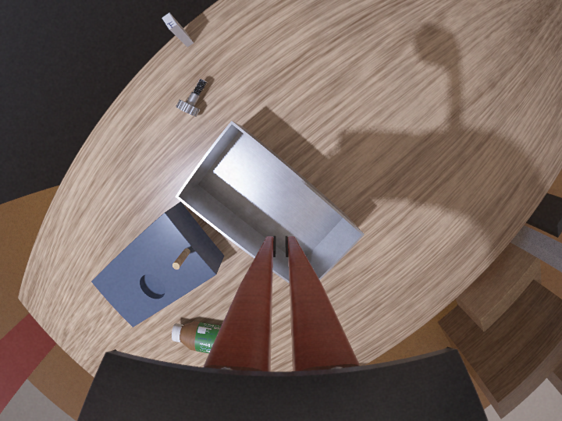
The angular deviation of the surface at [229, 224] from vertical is 0 degrees.
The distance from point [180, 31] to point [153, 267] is 28 cm.
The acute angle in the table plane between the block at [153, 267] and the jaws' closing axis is 35 degrees.
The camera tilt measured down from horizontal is 74 degrees.
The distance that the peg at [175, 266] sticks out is 4 cm.
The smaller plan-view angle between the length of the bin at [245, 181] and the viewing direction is 45 degrees.
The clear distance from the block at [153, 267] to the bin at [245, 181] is 3 cm.
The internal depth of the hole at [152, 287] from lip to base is 1 cm.
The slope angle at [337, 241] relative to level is 90 degrees.
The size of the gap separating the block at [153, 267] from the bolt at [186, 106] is 11 cm.
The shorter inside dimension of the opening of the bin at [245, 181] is 9 cm.
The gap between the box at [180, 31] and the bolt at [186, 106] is 5 cm.
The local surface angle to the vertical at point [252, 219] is 90 degrees.
